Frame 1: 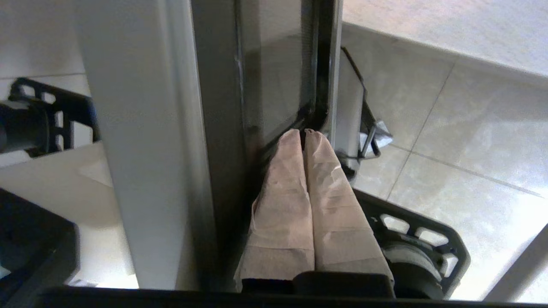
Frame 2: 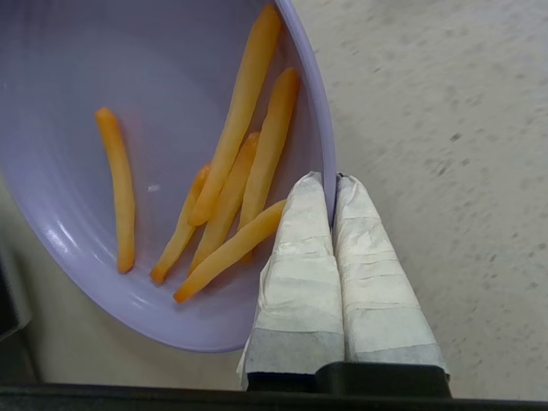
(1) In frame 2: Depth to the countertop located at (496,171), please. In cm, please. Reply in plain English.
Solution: About 17.3 cm from the camera.
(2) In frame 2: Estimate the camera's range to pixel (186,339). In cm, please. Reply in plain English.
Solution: Estimated at 20.1 cm.
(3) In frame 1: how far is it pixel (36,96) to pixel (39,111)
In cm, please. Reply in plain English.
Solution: About 3.9 cm, straight-line.
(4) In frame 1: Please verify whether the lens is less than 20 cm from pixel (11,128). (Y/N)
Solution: N
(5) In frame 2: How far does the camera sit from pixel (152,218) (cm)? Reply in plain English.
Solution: 22.3 cm from the camera.
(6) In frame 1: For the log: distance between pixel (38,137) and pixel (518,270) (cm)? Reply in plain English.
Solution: 79.3 cm
